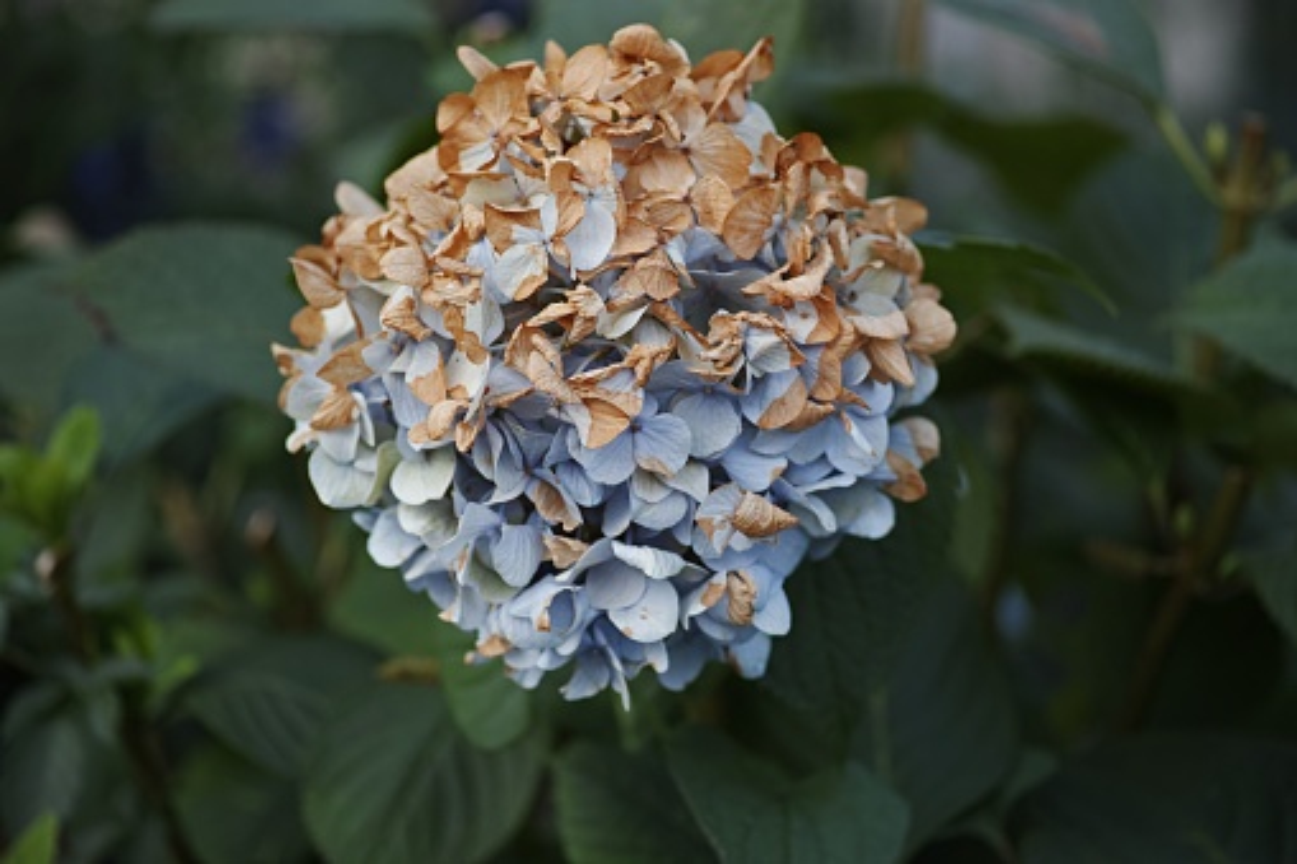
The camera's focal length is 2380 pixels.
Q: What's the camera's distance to the clustered florets located at (612, 363) in centimetres? Just the number.
A: 52.6
Q: What's the grasp width for the green leaf located at (900, 661) in centimetres? Just the number.
A: 7.8
Q: how wide would u say the clustered florets located at (612, 363) is
Report lengths in centimetres. Just the number.
A: 15.1
Q: Identify the one closer to the camera: the green leaf located at (900, 661) or the small green leaf located at (961, 126).
A: green leaf
